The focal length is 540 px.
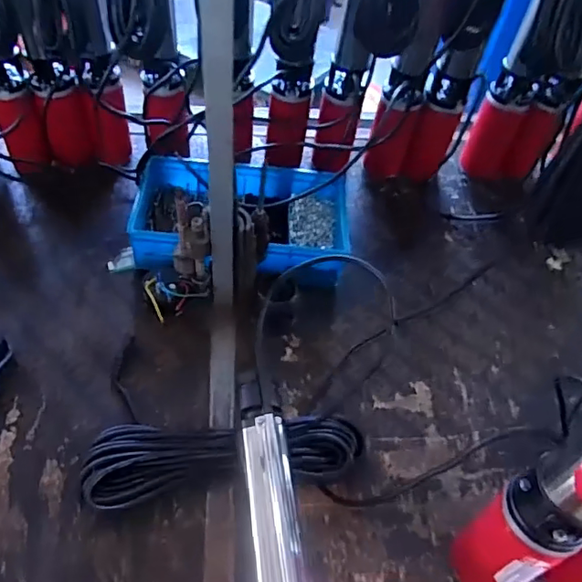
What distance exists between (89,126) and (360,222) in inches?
21.57

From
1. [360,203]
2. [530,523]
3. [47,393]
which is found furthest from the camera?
[360,203]

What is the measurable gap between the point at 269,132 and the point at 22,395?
633mm

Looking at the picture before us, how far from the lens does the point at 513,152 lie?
43.04 inches

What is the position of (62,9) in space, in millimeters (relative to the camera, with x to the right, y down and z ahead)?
(-269, -332, 618)

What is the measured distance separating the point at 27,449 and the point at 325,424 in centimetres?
38.8

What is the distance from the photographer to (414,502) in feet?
2.256

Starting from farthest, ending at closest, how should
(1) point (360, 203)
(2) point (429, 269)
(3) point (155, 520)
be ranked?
(1) point (360, 203) > (2) point (429, 269) > (3) point (155, 520)

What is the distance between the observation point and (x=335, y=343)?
84.7cm

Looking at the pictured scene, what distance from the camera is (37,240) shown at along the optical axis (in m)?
0.919

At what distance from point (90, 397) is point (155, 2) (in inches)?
20.12

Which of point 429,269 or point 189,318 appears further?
point 429,269

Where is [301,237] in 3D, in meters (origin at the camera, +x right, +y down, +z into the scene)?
(0.016, -0.092, 0.929)

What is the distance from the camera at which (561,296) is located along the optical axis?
3.114 ft

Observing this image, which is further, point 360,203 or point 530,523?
point 360,203

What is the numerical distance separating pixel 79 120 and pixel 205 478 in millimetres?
712

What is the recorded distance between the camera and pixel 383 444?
74.1cm

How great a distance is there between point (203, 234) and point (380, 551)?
0.454m

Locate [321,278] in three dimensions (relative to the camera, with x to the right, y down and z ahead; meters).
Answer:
(0.051, -0.022, 0.933)

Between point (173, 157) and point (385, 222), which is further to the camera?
point (385, 222)

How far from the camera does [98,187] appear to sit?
1.015m

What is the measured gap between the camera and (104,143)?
1027mm

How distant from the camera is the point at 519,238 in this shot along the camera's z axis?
104.4cm
